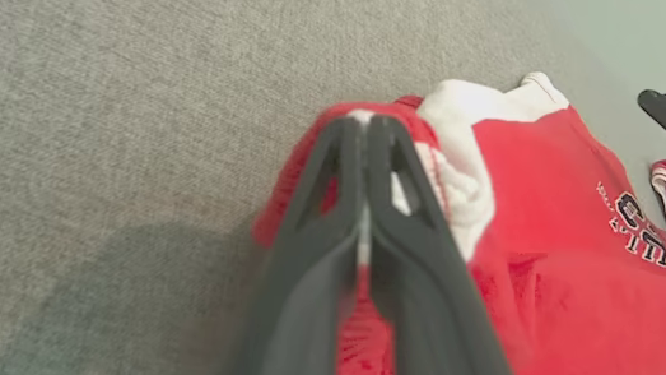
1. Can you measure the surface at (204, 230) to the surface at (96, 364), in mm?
43 mm
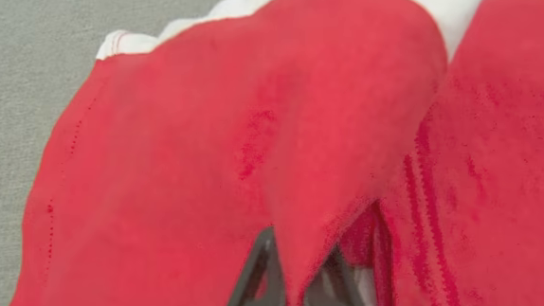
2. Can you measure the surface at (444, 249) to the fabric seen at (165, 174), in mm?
90 mm
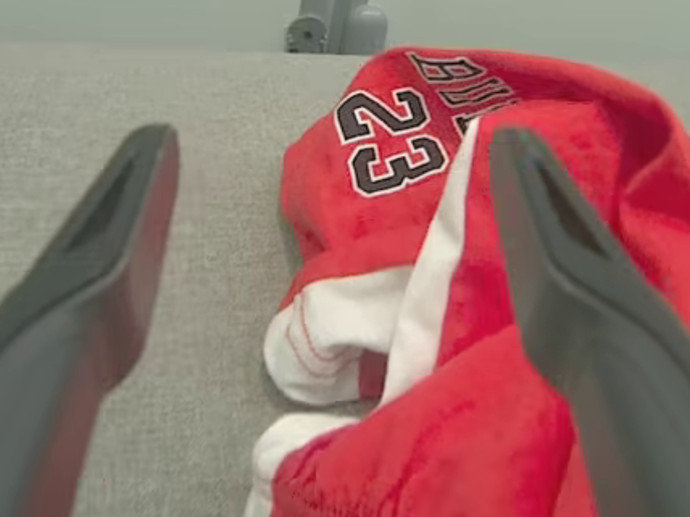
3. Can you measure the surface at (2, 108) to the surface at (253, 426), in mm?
177 mm
